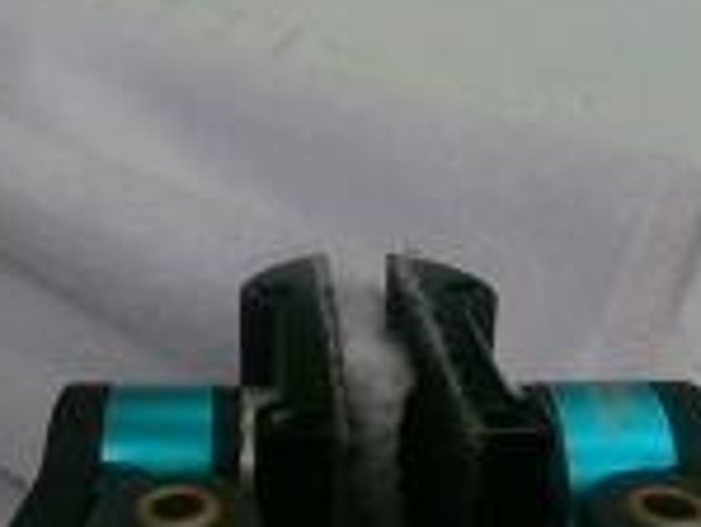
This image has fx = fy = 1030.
> Which one is more distant from the lens: the spot at pixel column 39, row 209 or the spot at pixel column 693, row 16?
The spot at pixel column 693, row 16.
> Guess how far the spot at pixel column 232, row 44 is from the lens.
0.266 m.
> Which of these two is further from the camera: the spot at pixel column 54, row 303, the spot at pixel column 595, row 101?
The spot at pixel column 595, row 101.
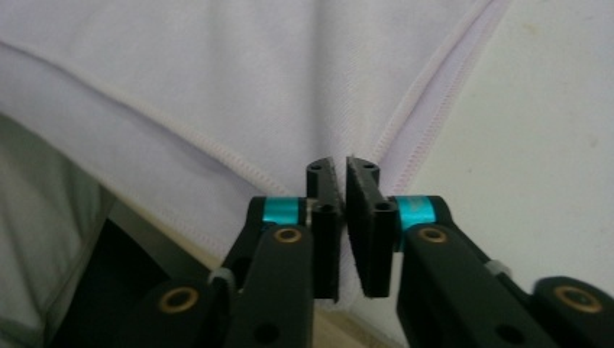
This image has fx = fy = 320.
> Which one is more distant from the lens: the spot at pixel column 498, row 68 or the spot at pixel column 178, row 313?
The spot at pixel column 498, row 68.
> Guess how far the spot at pixel column 410, row 35 is from the lens.
0.177 m.
> Which of these two is further from the camera: the spot at pixel column 484, row 325, the spot at pixel column 336, row 141?
The spot at pixel column 336, row 141.
